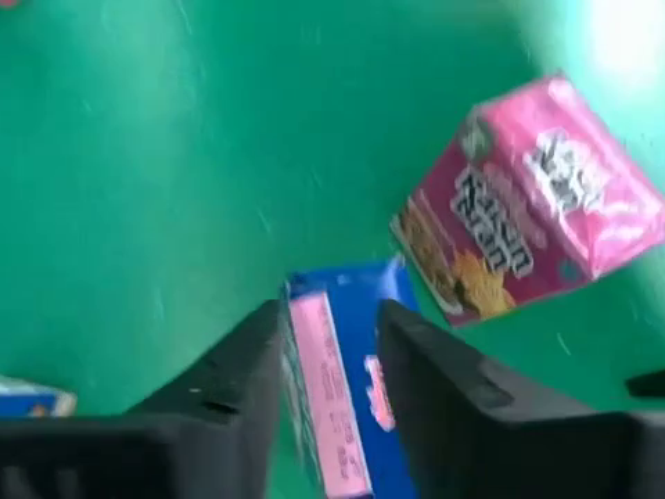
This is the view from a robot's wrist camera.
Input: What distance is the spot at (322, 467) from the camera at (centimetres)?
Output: Roughly 11.9 cm.
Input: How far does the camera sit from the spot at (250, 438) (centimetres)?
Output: 6.6 cm.
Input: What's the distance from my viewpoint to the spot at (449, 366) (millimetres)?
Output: I'd say 73 mm.
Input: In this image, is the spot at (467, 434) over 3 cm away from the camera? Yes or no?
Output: Yes
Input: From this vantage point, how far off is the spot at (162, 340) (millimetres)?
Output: Roughly 239 mm.
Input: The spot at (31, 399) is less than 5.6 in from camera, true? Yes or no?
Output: No
